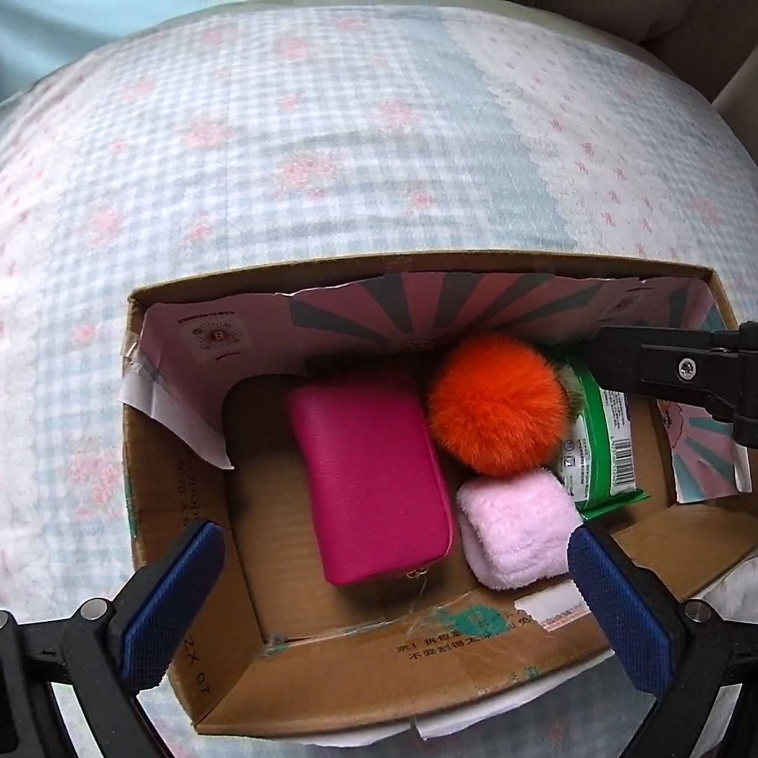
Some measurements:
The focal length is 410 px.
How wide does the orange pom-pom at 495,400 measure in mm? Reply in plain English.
It measures about 68 mm.

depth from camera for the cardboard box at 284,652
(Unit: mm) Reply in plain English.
Maybe 174 mm.

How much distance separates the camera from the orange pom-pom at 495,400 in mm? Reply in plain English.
That's 183 mm.

